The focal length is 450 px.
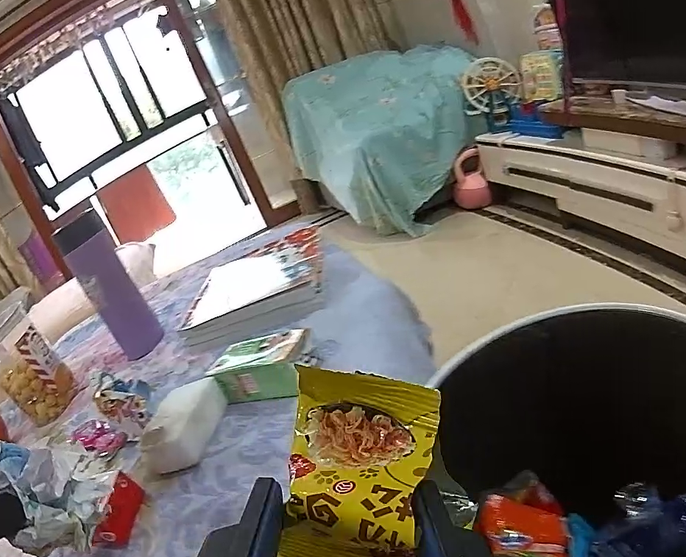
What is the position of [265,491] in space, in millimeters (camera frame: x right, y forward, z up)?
(-20, 103, -52)

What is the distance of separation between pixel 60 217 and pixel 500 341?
12.388 ft

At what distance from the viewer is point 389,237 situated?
6.263 ft

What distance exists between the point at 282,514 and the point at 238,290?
0.404 metres

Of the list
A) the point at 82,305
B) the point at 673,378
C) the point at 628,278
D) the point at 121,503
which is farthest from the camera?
the point at 82,305

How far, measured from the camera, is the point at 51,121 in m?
3.083

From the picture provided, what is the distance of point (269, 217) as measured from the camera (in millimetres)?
2733

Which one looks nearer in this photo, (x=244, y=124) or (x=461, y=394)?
(x=461, y=394)

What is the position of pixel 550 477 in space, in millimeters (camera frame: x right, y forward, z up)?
(145, 268, -131)

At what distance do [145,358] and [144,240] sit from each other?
3.386m

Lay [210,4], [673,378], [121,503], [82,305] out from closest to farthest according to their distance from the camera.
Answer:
[673,378], [121,503], [82,305], [210,4]

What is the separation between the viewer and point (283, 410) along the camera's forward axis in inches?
12.21

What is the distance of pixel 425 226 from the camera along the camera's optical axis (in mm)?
1835

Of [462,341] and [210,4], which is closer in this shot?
[462,341]

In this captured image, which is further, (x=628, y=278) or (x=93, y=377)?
(x=628, y=278)

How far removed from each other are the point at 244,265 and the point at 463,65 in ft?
5.241

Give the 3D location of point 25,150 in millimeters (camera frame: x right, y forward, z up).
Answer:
(-2471, 2900, 1171)

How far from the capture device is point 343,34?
2.375m

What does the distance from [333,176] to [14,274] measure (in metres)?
1.860

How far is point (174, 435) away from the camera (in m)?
0.280

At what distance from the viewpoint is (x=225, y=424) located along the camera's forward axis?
319 millimetres

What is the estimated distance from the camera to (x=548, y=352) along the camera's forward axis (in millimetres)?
265

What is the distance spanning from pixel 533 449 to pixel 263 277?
0.332 metres
